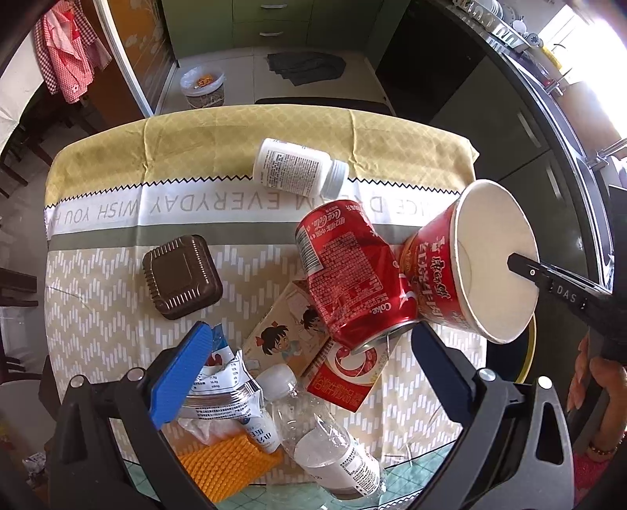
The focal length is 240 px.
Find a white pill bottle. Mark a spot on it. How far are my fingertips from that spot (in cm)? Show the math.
Where the fingertips would meet: at (310, 320), depth ≈ 13.1 cm
White pill bottle: at (298, 167), depth ≈ 20.1 cm
Forward = object depth - fingertip depth = 20.1 - 13.1 = 7.0 cm
Right of the fingertips ≈ -1.1 cm
Down from the fingertips ≈ -11.3 cm
Straight-line distance = sqrt(forward^2 + right^2 + down^2) = sqrt(7.0^2 + (-1.1)^2 + (-11.3)^2) = 13.3 cm
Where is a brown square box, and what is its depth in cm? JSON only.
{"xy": [182, 277], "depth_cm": 18.4}
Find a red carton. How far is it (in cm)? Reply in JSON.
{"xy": [345, 373], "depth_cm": 18.2}
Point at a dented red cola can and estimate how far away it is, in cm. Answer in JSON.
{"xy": [349, 275], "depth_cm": 16.1}
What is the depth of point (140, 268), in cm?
20.3
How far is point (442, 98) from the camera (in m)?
0.736
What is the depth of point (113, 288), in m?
0.194
